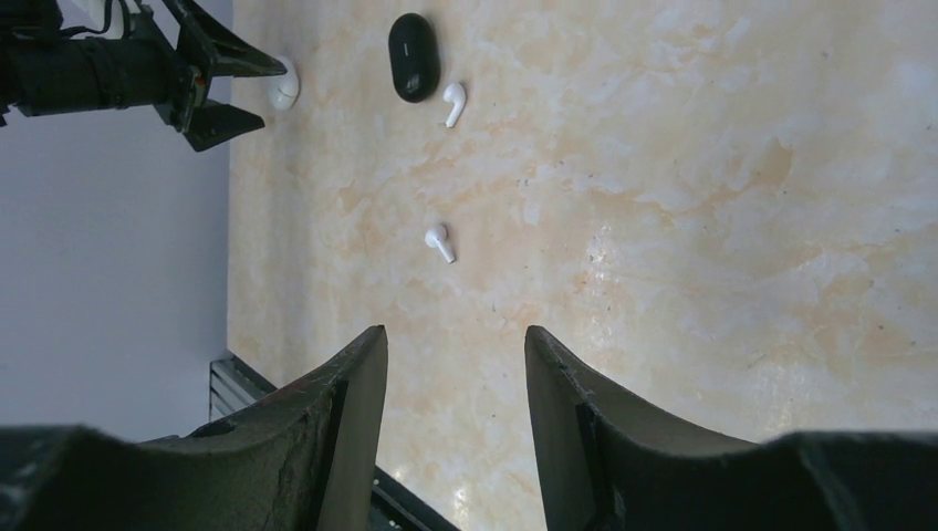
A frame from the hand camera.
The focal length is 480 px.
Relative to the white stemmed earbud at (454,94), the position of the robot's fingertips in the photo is lower.
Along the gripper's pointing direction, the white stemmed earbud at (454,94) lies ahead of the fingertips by 0.232 m.
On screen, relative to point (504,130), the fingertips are lower.
